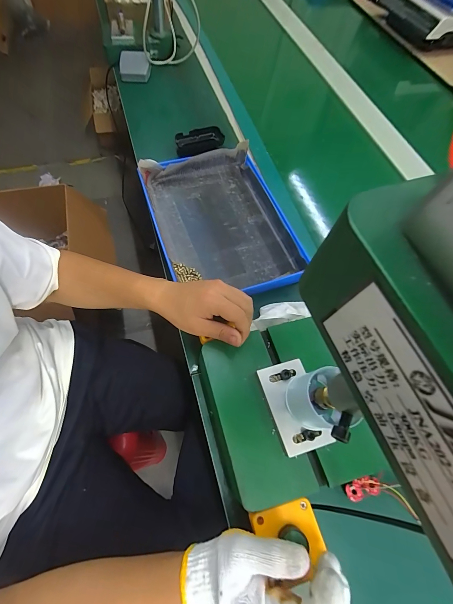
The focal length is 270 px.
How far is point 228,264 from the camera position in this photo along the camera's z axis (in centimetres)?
48.3

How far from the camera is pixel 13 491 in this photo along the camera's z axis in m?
0.272

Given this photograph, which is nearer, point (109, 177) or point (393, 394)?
point (393, 394)

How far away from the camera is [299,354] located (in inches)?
14.52

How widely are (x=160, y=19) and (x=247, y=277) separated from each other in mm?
777

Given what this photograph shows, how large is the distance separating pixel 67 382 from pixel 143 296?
0.244 meters

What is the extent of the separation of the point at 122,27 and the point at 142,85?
0.170m

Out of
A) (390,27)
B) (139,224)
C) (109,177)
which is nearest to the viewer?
(390,27)

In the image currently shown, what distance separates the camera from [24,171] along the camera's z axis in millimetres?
1442

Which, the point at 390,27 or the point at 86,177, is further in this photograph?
the point at 86,177

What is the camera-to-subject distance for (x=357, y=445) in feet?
1.037

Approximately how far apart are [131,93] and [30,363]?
738 mm

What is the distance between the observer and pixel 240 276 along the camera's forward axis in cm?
47.6

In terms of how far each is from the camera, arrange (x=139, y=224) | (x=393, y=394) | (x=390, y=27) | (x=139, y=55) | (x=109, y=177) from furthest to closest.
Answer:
(x=109, y=177) → (x=139, y=224) → (x=390, y=27) → (x=139, y=55) → (x=393, y=394)

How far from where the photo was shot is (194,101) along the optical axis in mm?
726

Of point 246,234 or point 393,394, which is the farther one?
point 246,234

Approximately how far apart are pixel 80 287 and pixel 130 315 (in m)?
0.811

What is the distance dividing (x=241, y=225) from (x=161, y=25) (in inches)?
26.23

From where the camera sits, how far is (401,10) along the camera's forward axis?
862 mm

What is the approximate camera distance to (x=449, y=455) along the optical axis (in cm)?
7.7

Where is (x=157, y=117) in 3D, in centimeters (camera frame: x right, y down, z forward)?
(-19.1, -49.3, 70.1)

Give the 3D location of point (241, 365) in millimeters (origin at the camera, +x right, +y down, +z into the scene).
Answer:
(16, 81, 346)

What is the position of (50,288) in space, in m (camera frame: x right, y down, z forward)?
(-0.271, -0.021, 0.378)
